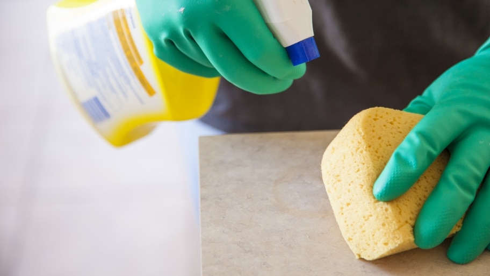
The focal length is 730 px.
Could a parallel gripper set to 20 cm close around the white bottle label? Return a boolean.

true

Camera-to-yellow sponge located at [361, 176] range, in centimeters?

49.7 cm

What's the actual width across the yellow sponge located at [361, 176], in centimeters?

10.2 cm

